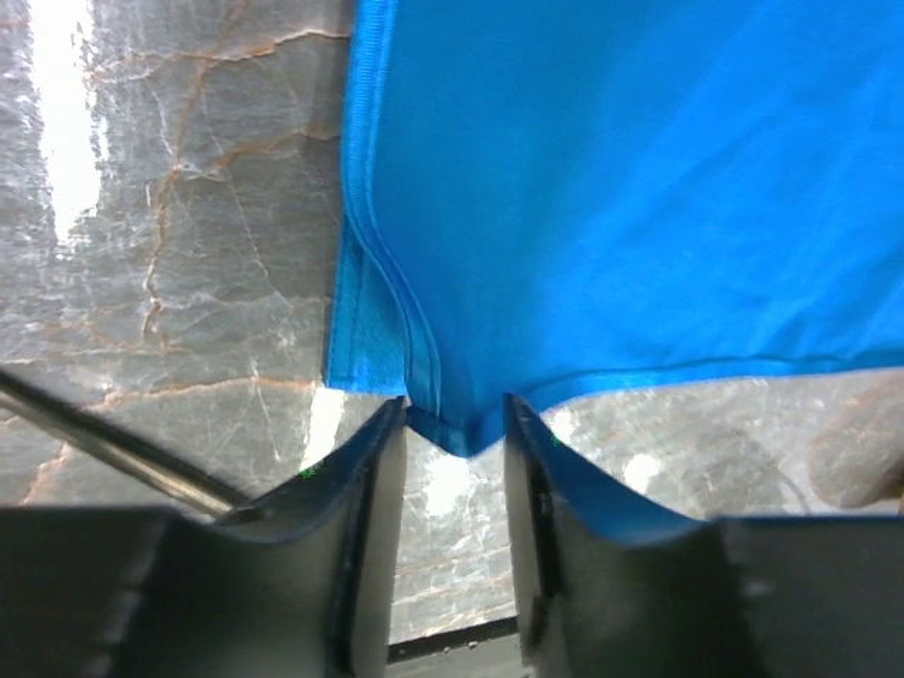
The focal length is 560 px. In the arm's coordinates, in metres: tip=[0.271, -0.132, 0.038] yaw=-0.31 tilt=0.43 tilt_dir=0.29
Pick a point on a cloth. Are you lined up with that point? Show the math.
Cloth: at (603, 194)
Spot straight below the gripper: (428, 362)
Gap right in the picture: about 0.056 m
Gap up in the picture: about 0.043 m
Picture right, in the arm's axes = (cos(yaw), sin(yaw)) = (cos(-0.31), sin(-0.31)) = (0.952, -0.305)
Picture up, in the arm's axes = (-sin(yaw), cos(yaw)) = (0.305, 0.952)
Move = gap right * picture right + gap up * picture up = 0.056 * (0.952, -0.305) + 0.043 * (0.305, 0.952) = (0.066, 0.024) m
New position = tip + move = (0.271, -0.132) + (0.066, 0.024) = (0.337, -0.108) m
Distance to move = sqrt(0.066^2 + 0.024^2) = 0.070 m
Lined up (within 0.02 m)? 0.070 >= 0.02, so no
